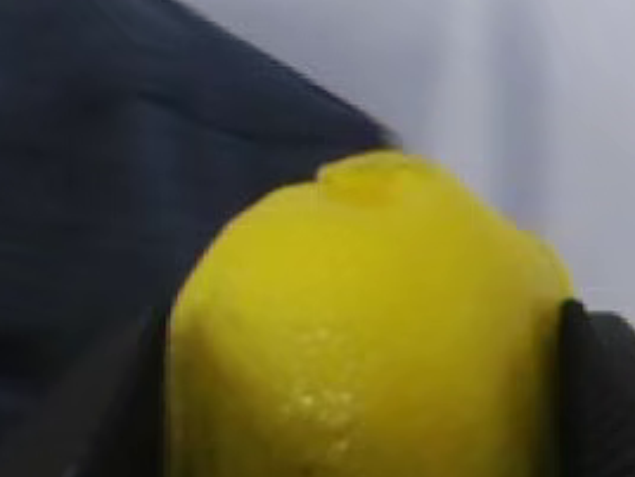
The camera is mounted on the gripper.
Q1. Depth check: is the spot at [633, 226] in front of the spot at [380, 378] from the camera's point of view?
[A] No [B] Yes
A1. A

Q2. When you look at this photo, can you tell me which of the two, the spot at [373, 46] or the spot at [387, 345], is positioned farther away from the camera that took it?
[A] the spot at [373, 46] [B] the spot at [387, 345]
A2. A

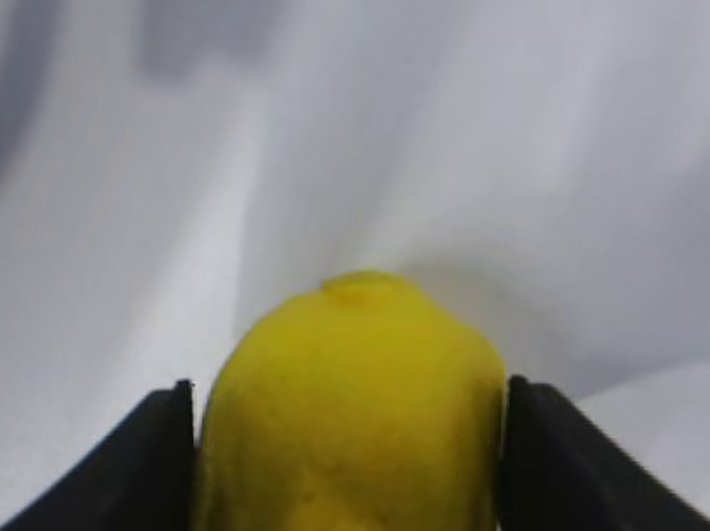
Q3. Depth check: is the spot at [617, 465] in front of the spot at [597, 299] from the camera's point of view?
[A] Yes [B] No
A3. A

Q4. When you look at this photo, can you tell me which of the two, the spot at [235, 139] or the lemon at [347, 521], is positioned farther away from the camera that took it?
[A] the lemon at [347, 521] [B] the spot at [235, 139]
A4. B

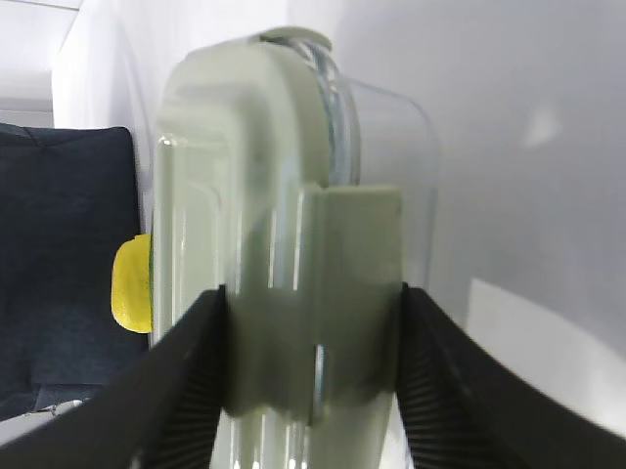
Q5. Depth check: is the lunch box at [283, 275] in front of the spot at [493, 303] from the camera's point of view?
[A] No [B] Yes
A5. B

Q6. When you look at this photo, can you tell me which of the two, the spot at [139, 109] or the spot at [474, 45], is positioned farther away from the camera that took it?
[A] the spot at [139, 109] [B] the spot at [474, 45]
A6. A

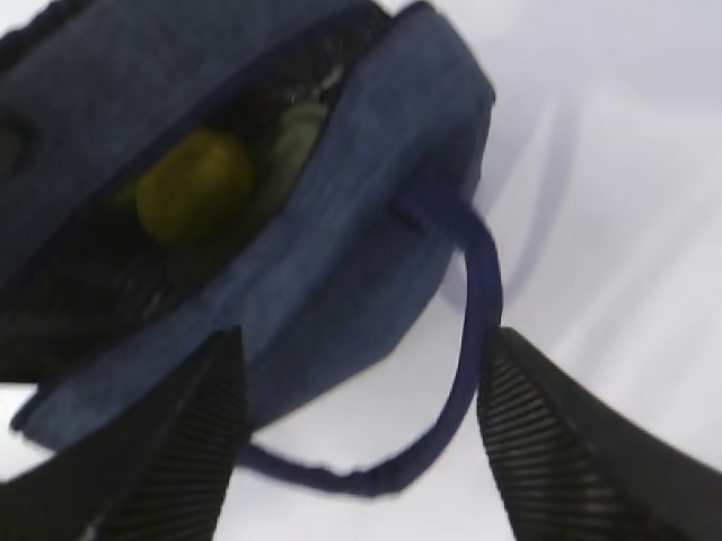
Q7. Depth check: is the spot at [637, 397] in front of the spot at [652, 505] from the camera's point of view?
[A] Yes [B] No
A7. B

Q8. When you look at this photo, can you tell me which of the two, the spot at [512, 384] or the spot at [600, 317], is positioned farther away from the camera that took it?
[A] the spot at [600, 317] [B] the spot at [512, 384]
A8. A

